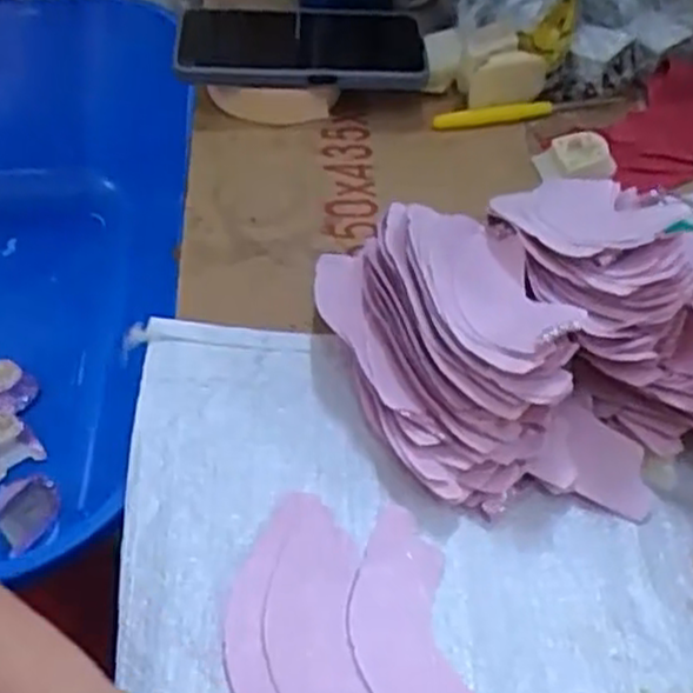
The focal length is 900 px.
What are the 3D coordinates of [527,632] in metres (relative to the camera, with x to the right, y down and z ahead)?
(0.075, 0.118, 0.373)

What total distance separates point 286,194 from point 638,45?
251mm

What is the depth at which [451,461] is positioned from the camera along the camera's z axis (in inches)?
15.88

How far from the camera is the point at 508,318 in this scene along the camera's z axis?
0.392m

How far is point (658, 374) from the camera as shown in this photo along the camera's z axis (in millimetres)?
385

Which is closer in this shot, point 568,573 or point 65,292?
point 568,573

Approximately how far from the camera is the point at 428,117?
59.6 cm

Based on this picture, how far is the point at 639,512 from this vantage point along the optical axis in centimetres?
40.4

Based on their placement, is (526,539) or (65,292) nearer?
(526,539)

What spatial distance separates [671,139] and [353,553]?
13.53 inches

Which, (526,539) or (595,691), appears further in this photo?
(526,539)

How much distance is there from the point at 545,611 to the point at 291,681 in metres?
0.111

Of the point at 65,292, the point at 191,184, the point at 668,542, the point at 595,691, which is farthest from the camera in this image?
the point at 65,292

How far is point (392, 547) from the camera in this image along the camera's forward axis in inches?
15.59

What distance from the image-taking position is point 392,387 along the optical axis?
0.408 meters

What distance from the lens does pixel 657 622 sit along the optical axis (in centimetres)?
37.4

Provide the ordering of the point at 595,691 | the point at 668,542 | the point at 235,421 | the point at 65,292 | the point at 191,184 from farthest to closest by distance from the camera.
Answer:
the point at 65,292 → the point at 191,184 → the point at 235,421 → the point at 668,542 → the point at 595,691

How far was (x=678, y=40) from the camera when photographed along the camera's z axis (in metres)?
0.588

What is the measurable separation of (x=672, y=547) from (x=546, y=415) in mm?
79

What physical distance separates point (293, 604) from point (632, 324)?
18.2cm

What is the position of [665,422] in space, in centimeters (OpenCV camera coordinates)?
(14.2, 3.4, 40.7)

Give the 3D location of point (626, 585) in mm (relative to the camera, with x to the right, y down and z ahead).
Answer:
(118, 101, 384)

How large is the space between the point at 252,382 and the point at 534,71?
29.8cm
